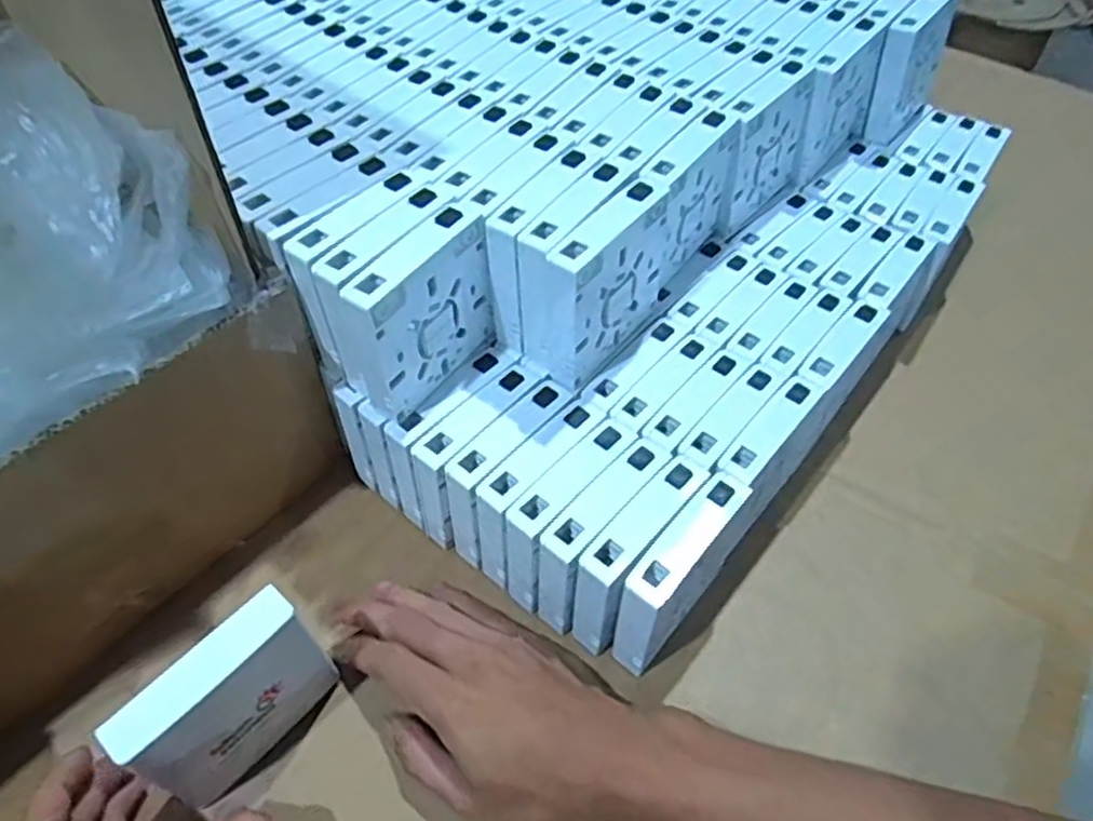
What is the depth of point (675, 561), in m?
0.379
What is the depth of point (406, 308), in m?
0.377
